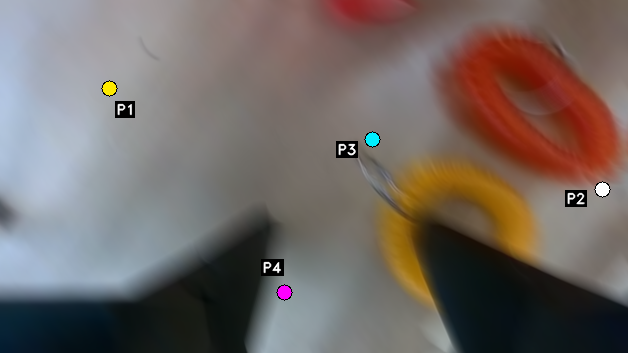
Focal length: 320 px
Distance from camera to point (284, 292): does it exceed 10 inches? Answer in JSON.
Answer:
{"estimate": false}
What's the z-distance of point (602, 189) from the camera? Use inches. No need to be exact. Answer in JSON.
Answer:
{"estimate_in": 4}
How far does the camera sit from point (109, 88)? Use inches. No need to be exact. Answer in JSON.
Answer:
{"estimate_in": 4}
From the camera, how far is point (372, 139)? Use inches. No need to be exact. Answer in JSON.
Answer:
{"estimate_in": 4}
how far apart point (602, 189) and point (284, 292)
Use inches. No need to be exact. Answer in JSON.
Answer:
{"estimate_in": 5}
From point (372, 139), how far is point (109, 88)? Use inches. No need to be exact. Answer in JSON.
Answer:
{"estimate_in": 3}
